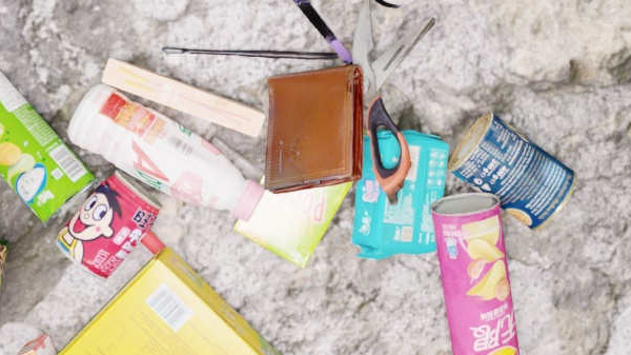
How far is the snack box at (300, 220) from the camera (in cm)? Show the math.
Edges: (349, 183), (301, 267)
Physical span ≈ 9.9 cm
Span in the image = sqrt((349 - 301)^2 + (267 - 183)^2) = 97 px
Focal length ≈ 970 px
Depth = focal length * physical span / span in the image = 970 * 9.9 / 97 = 99.0 cm
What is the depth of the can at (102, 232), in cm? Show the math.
Edges: (139, 186), (74, 263)
Physical span ≈ 10.0 cm
Span in the image = sqrt((139 - 74)^2 + (263 - 186)^2) = 101 px
Depth = focal length * physical span / span in the image = 970 * 10.0 / 101 = 96.0 cm
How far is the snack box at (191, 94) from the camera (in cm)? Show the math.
Edges: (103, 69), (263, 126)
Physical span ≈ 16.7 cm
Span in the image = sqrt((263 - 103)^2 + (126 - 69)^2) = 170 px
Depth = focal length * physical span / span in the image = 970 * 16.7 / 170 = 95.3 cm
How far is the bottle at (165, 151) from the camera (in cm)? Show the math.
Edges: (76, 106), (257, 206)
Physical span ≈ 20.3 cm
Span in the image = sqrt((257 - 76)^2 + (206 - 106)^2) = 207 px
Depth = focal length * physical span / span in the image = 970 * 20.3 / 207 = 95.1 cm
